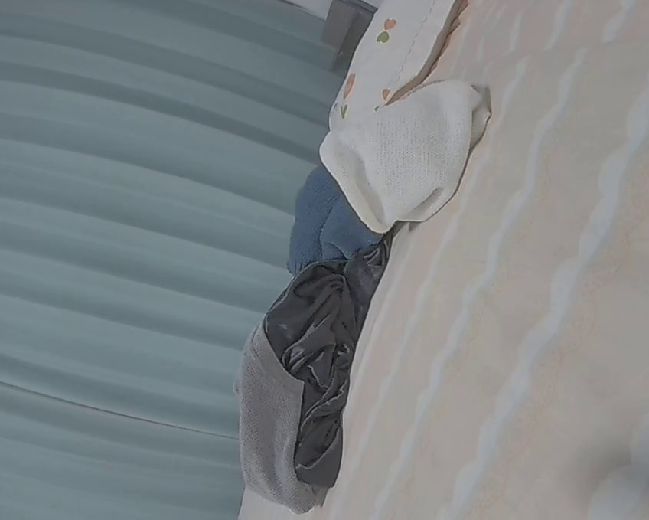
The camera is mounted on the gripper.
> What's the distance to the spot at <477, 224> from the camera position?
Roughly 0.260 m.
> Can you measure the spot at <477, 224> to the spot at <200, 85>?
Roughly 1.484 m.
> What's the straight distance from the spot at <145, 210> over to the spot at <429, 349>?
Roughly 1.509 m.
